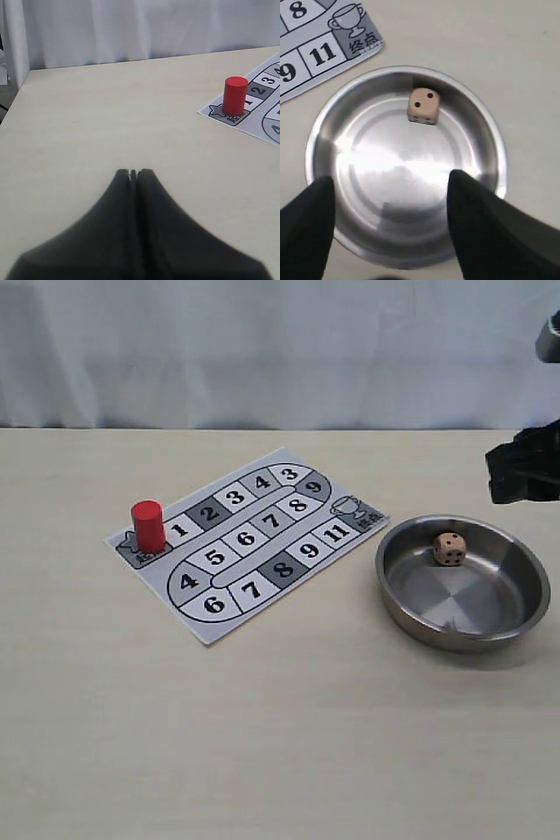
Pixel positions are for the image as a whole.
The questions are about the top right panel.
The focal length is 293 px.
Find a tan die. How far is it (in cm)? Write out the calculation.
Position in the image: (424, 105)
Edges: (421, 122), (426, 87)
Size in the image = √((426 - 421)² + (122 - 87)²) = 35 px
Actual size ≈ 3.6 cm
Depth = focal length · actual size / size in the image = 293 · 3.6 / 35 = 30.1 cm
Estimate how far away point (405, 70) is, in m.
0.281
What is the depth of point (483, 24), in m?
0.330
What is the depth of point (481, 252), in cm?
8.4
